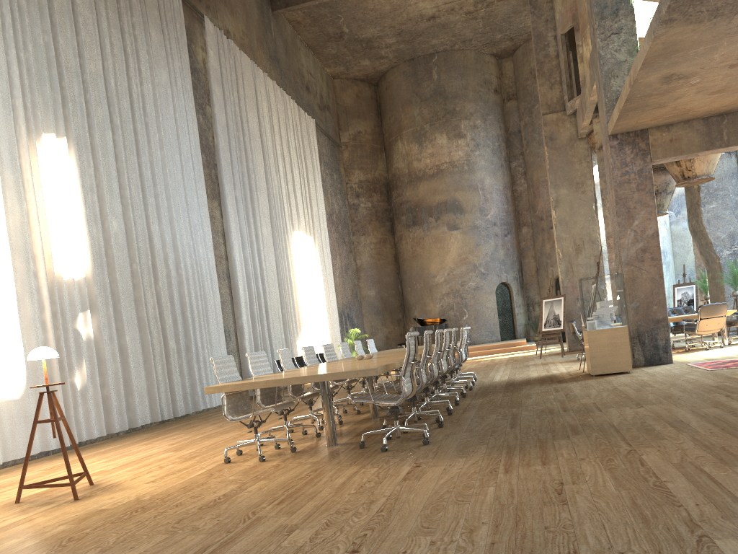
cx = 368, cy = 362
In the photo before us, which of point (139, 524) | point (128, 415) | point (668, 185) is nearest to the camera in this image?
point (139, 524)

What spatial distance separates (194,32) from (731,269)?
13.7 meters

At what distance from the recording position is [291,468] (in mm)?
5359

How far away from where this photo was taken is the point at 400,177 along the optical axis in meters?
25.4

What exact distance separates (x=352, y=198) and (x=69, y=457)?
19490mm

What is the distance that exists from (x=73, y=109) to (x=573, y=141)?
12692 mm

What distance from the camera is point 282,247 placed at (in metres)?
17.3

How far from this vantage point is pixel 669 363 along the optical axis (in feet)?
34.2

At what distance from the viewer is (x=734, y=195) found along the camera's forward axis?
15.8 meters

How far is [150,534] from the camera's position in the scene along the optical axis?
12.5ft

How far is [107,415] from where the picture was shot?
9.47 metres

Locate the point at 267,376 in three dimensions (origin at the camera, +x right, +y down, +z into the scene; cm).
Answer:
(-104, 14, 648)

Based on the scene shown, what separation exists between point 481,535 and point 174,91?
11992mm

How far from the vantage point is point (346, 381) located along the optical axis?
27.8 feet

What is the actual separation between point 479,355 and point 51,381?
15.7 metres

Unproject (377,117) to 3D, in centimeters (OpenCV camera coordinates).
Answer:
(35, -1024, 2643)

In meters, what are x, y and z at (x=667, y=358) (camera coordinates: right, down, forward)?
(4.92, -0.08, 10.43)

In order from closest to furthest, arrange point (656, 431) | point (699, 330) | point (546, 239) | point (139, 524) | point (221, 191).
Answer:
point (139, 524) < point (656, 431) < point (699, 330) < point (221, 191) < point (546, 239)

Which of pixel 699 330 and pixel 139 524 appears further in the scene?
pixel 699 330

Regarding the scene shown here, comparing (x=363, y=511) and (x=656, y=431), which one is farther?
(x=656, y=431)

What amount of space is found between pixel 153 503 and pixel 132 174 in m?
7.84

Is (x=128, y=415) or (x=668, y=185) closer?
(x=128, y=415)

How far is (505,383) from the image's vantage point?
10.6m
